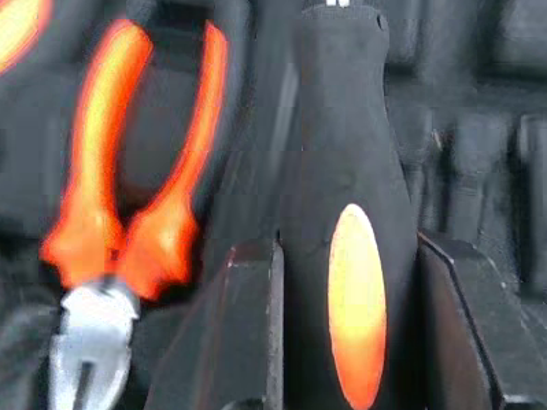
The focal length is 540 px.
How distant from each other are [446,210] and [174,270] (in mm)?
76

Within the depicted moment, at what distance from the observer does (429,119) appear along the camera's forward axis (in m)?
0.159

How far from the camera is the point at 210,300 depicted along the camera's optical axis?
0.237 feet

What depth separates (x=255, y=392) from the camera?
0.057 m

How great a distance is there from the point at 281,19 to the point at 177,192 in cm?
6.5

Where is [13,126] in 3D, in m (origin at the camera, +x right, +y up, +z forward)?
(-0.079, 0.024, 0.169)

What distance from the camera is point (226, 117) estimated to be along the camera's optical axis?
6.26 inches

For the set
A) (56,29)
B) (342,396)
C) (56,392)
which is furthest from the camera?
(56,29)

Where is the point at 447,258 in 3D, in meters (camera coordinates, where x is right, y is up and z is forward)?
(0.025, -0.008, 0.075)

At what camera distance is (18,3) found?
0.185 meters

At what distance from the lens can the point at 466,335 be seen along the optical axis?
63 mm

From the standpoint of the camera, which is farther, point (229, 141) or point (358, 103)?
point (229, 141)

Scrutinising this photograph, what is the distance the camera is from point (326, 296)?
3.01 inches

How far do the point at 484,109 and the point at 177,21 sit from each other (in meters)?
0.103

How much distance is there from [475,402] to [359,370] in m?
0.018

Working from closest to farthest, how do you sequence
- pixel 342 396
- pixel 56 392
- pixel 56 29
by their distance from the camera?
pixel 342 396 → pixel 56 392 → pixel 56 29

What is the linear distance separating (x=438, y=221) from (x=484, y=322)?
0.087m

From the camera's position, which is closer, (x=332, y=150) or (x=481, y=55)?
(x=332, y=150)

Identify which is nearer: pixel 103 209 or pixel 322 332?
pixel 322 332

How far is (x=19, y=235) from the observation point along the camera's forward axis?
16.0 cm

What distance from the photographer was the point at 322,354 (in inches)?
2.95

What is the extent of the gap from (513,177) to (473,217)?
0.057 ft

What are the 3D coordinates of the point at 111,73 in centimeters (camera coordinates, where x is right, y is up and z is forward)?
(-5.0, 4.1, 17.0)
